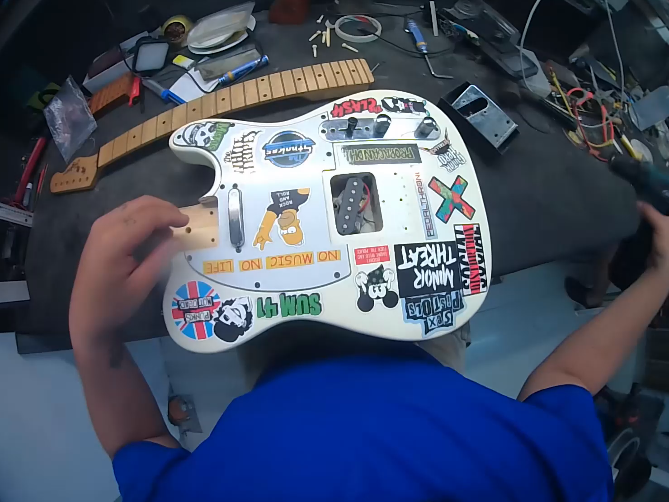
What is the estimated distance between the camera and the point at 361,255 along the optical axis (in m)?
0.29

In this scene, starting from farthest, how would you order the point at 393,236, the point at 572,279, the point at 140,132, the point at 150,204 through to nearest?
1. the point at 572,279
2. the point at 140,132
3. the point at 393,236
4. the point at 150,204

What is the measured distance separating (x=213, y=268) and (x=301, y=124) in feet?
0.62

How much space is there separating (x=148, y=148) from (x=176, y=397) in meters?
1.18

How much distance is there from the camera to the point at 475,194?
0.32m

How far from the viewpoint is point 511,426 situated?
0.17 meters

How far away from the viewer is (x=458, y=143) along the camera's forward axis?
32.5 centimetres

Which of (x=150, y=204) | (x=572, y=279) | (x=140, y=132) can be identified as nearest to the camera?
(x=150, y=204)

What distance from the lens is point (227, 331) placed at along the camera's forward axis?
0.26 meters

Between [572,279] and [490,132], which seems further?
[572,279]

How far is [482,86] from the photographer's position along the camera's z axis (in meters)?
0.39

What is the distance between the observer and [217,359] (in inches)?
40.02

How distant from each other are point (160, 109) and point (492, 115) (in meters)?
0.57

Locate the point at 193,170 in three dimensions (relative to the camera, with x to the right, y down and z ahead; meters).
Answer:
(-0.213, -0.120, 0.367)

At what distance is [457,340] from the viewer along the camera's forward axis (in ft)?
1.73

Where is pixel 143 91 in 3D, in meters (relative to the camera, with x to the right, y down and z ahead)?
(-0.375, -0.310, 0.375)

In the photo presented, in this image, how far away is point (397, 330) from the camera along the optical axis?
0.927 ft

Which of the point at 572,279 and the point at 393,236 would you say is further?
the point at 572,279

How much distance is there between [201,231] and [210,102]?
20.9 centimetres

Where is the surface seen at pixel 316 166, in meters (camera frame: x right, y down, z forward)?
(-0.020, -0.093, 0.297)

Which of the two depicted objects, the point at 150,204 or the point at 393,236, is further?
the point at 393,236

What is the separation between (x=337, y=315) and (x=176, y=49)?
577mm

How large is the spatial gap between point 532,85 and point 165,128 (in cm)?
66.3
